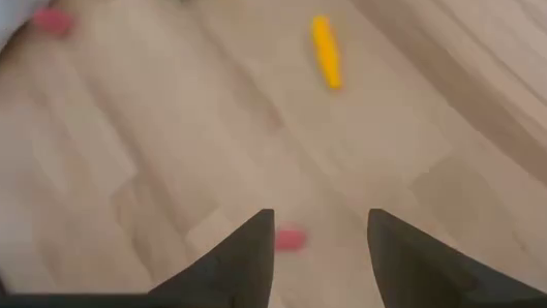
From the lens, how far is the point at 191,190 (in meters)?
0.313

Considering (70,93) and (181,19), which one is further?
(70,93)

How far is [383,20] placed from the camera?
280mm

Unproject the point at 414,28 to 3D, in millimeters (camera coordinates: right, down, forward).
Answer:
(116, -104, 271)

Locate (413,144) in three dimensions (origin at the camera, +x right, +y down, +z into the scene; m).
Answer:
(0.111, -0.008, 0.260)

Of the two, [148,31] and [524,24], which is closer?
[524,24]

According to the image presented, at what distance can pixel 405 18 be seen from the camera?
274mm

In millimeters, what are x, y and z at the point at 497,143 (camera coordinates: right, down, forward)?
(170, -8, 241)

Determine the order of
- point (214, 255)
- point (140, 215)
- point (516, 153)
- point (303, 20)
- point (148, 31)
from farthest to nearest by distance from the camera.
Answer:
point (148, 31) > point (140, 215) > point (303, 20) > point (516, 153) > point (214, 255)

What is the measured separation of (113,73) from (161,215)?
0.158 meters

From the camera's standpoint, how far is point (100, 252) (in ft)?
1.101

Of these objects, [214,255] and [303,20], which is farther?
[303,20]

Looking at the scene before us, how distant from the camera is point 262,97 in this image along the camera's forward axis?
0.997 ft

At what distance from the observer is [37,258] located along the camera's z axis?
0.358 metres

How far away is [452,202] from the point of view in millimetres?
246

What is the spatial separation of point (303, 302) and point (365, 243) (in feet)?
0.232

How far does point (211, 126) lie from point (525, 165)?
25.9 centimetres

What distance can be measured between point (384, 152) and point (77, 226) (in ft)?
1.016

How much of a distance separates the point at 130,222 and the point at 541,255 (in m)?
0.346

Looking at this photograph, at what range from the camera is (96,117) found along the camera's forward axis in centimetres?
35.8

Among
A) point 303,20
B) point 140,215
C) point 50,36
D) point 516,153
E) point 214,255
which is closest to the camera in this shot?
point 214,255

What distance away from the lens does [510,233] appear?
0.759 ft

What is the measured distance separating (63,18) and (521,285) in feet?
1.502
